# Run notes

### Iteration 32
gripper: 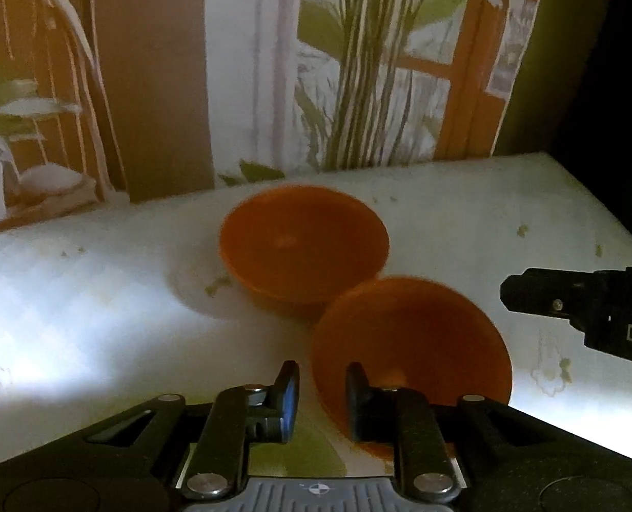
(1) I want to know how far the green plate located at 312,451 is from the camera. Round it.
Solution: ~19 cm
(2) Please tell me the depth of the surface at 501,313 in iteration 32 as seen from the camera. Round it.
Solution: ~26 cm
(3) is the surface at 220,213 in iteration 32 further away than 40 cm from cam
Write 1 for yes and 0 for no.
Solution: 0

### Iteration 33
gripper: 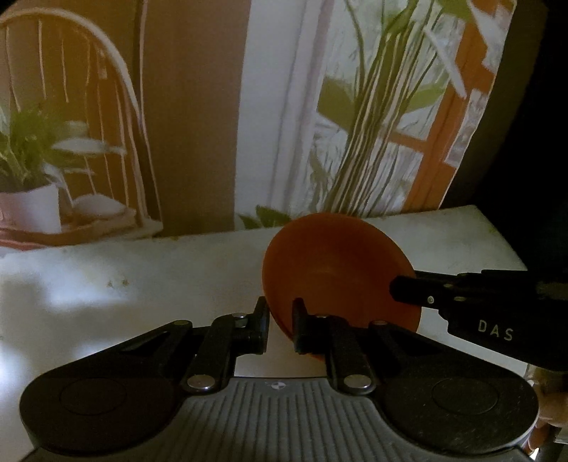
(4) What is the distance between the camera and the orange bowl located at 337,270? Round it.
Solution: ~20 cm
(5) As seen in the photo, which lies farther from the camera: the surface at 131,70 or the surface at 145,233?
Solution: the surface at 145,233
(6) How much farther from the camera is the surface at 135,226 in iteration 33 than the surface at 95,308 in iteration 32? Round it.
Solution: 9 cm
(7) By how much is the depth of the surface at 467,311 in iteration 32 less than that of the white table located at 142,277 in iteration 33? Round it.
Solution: 5 cm
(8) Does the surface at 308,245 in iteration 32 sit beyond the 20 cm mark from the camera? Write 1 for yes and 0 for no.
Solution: 1
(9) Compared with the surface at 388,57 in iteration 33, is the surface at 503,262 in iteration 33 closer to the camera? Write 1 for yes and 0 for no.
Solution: 0
